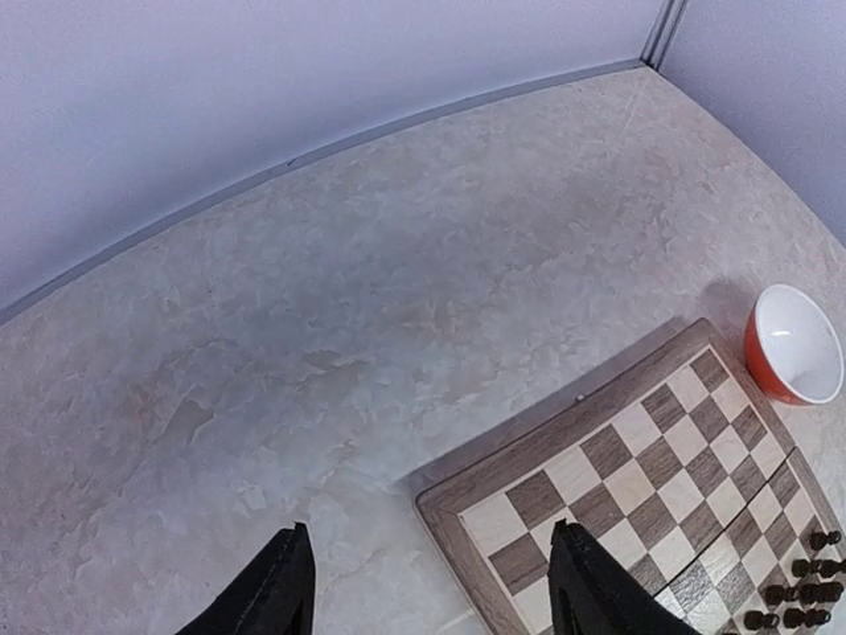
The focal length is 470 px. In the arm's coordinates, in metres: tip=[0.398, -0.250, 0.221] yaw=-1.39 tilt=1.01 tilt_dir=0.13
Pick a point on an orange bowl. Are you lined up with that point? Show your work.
Orange bowl: pixel (791, 344)
Going straight down, the gripper lands at: (407, 568)
Error right in the picture ≈ 0.363 m
Error up in the picture ≈ 0.150 m
Picture right, in the arm's axes = (cos(yaw), sin(yaw)) = (cos(-1.39), sin(-1.39)) = (0.180, -0.984)
Picture up, in the arm's axes = (-sin(yaw), cos(yaw)) = (0.984, 0.180)
Move = error right × picture right + error up × picture up = 0.363 × (0.180, -0.984) + 0.150 × (0.984, 0.180) = (0.213, -0.330) m
Goal = tip + move = (0.398, -0.250) + (0.213, -0.330) = (0.611, -0.580) m
Distance to move = √(0.213² + (-0.330)²) = 0.393 m
Lined up (within 0.02 m)? 0.393 ≥ 0.02, so no
